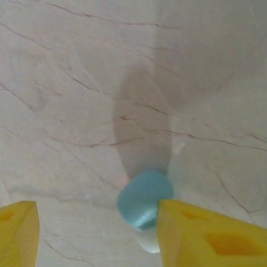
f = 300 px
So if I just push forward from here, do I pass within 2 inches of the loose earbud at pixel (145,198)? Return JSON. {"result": true}
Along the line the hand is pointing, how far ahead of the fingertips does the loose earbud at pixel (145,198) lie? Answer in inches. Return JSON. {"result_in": 0.3}
